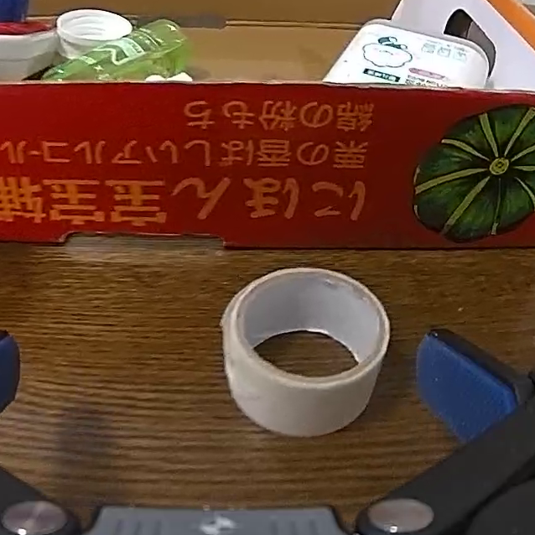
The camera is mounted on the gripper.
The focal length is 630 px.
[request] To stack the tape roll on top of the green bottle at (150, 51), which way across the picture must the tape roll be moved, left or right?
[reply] left
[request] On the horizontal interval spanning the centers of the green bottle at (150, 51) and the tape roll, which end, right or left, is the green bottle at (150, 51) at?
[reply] left
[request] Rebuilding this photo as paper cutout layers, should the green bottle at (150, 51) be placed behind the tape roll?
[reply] yes
